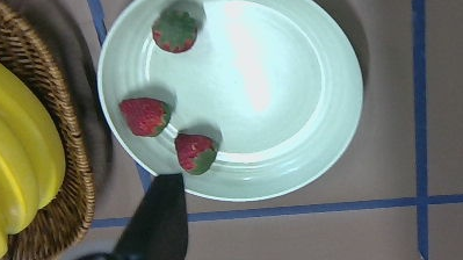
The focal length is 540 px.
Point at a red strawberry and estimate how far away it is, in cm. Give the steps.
Location: (145, 114)
Endpoints: (124, 117), (169, 117)
Size in pixels = 169 − 124 = 45 px
True size ≈ 3.4 cm
Distance = focal length × true size ÷ size in pixels = 540 × 3.4 ÷ 45 = 40.8 cm
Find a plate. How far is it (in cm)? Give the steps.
Location: (267, 84)
Endpoints: (114, 25), (347, 145)
Size in pixels = √((347 − 114)² + (145 − 25)²) = 262 px
True size ≈ 19.3 cm
Distance = focal length × true size ÷ size in pixels = 540 × 19.3 ÷ 262 = 39.8 cm
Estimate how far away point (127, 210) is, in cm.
49.0
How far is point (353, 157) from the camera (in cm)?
45.4
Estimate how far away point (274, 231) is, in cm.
49.4
